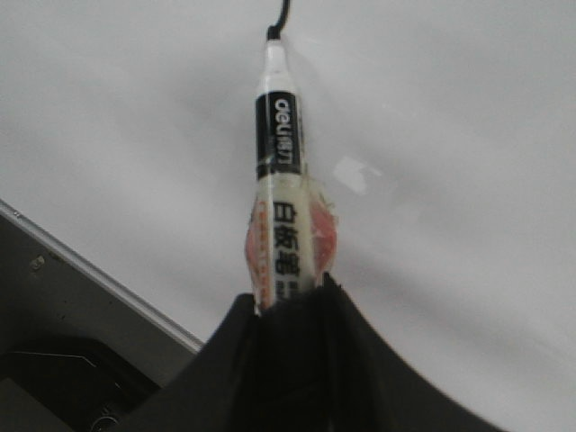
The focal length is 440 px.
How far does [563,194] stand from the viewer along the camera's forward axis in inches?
5.47

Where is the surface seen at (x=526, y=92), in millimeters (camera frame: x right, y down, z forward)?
(69, -32, 128)

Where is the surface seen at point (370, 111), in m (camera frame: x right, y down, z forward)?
(0.030, -0.033, 0.156)

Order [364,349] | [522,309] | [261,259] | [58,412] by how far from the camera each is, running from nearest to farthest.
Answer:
[364,349]
[261,259]
[522,309]
[58,412]

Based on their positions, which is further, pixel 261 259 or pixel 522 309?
pixel 522 309

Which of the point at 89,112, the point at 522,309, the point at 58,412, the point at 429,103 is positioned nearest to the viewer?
the point at 429,103

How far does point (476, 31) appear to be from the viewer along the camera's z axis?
0.126m

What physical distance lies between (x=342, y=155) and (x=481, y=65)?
58mm

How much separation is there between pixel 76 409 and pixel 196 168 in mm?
752

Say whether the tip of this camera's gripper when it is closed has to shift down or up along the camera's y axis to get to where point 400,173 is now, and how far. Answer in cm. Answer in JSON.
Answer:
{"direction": "up", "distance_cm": 4.4}

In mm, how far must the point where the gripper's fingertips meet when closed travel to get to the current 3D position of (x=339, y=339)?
29

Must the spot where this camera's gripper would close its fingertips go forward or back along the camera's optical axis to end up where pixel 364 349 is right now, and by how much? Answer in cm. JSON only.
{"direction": "back", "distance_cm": 3.3}

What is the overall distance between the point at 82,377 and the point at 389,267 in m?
0.837

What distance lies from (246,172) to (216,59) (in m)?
0.051

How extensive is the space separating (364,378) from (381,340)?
0.019 m

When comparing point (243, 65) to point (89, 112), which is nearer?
point (243, 65)

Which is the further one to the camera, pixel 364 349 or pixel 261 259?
pixel 261 259

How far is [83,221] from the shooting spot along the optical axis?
296mm

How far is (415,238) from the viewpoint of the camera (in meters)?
0.176

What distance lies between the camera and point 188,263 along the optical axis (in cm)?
26.5

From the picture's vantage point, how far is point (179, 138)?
21.1 centimetres

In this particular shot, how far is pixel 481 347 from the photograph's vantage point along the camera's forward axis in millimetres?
191

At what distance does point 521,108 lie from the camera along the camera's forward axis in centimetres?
13.1

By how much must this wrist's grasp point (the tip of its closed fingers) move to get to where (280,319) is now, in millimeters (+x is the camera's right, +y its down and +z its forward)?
(-4, -7, -19)

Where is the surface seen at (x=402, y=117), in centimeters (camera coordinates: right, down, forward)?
(4.0, -3.0, 15.1)

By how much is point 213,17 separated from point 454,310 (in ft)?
0.497

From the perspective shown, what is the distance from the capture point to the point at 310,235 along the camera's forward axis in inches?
4.88
